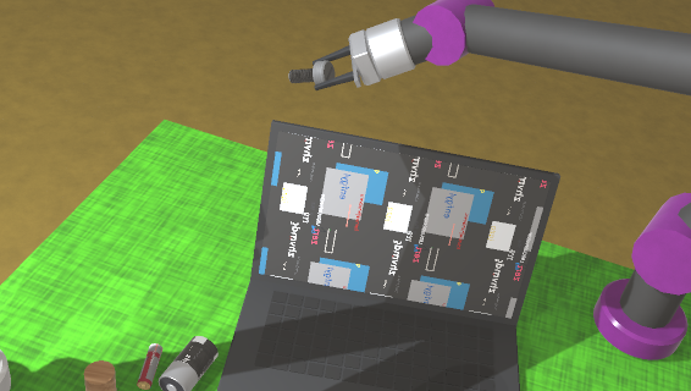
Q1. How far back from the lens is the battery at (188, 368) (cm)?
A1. 81.9

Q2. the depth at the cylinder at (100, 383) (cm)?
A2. 79.0

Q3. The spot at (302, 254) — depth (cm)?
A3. 93.5

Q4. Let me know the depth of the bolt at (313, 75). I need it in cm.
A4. 112.7

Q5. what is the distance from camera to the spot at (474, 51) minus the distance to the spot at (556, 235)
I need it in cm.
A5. -151.4

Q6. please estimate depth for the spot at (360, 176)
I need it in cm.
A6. 89.1

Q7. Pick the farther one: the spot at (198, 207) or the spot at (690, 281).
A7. spot at (198, 207)

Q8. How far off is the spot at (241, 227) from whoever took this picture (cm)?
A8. 103.7

